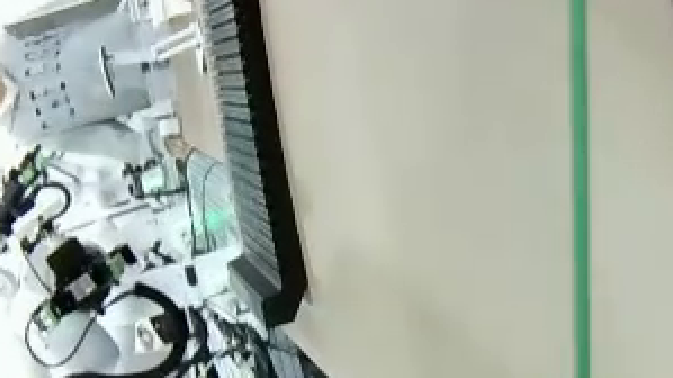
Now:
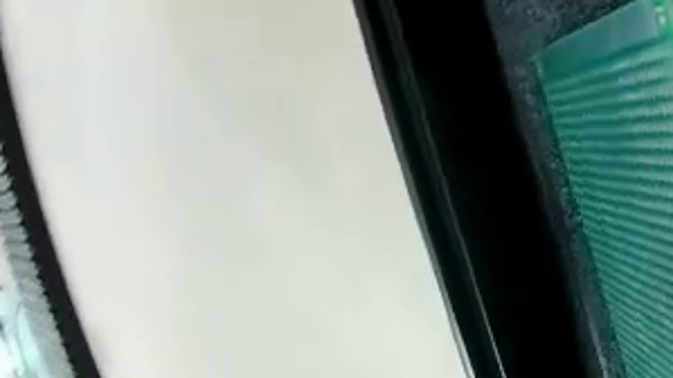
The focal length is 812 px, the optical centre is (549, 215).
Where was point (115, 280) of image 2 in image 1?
[333, 128]
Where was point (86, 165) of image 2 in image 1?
[324, 16]
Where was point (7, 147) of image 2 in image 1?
out of view
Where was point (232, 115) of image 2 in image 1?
out of view
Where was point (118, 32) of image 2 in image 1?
out of view
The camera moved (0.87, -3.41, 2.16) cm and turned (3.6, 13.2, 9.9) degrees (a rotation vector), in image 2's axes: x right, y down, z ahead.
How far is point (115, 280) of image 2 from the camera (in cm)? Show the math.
Match in image 1: (333, 128)
Lens distortion: too large to triangulate
Estimated depth ≈ 49.7 cm
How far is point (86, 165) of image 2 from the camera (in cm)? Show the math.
Match in image 1: (324, 16)
Lens distortion: too large to triangulate
Estimated depth ≈ 46.9 cm
